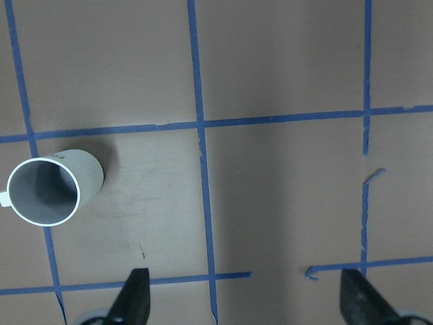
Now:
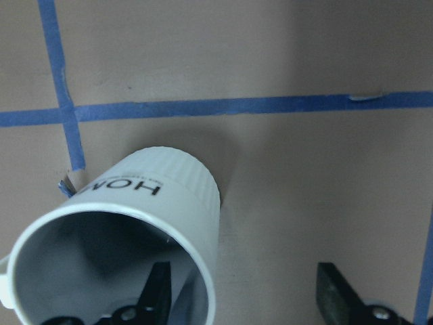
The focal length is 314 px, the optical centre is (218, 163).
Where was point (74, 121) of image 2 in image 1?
[34, 139]
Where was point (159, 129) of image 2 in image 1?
[73, 142]
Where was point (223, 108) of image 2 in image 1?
[102, 132]
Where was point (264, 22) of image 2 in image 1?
[116, 96]
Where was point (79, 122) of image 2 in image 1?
[36, 139]
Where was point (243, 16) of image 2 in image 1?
[107, 94]
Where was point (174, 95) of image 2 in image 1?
[80, 127]
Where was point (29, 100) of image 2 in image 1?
[13, 130]
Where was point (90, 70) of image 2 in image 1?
[42, 116]
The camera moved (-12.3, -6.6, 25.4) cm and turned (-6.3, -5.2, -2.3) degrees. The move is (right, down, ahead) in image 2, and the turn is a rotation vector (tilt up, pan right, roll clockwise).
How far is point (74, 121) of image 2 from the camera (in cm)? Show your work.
Same point in image 1: (34, 139)
Lens distortion: small
With the camera's turn undone = (34, 139) rotated by (6.3, 5.2, 2.3) degrees = (70, 99)
Shift in y = 99 - 121 = -22 px
Pixels from centre = 99 - 163 = -64 px
Depth = (focal length · move down - pixels from centre · move ahead) / shift = (314 · (-6.6) - (-64) · 25.4) / (-22) = (-2072.4 - (-1625.6)) / (-22) = -446.8 / (-22) = 20.3 cm
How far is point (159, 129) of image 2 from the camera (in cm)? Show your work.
Same point in image 1: (73, 142)
Lens distortion: small
With the camera's turn undone = (73, 142) rotated by (6.3, 5.2, 2.3) degrees = (106, 103)
Shift in x = 106 - 159 = -53 px
Pixels from centre = 106 - 218 = -112 px
Depth = (focal length · move right - pixels from centre · move ahead) / shift = (314 · (-12.3) - (-112) · 25.4) / (-53) = (-3862.2 - (-2844.8)) / (-53) = -1017.4 / (-53) = 19.2 cm
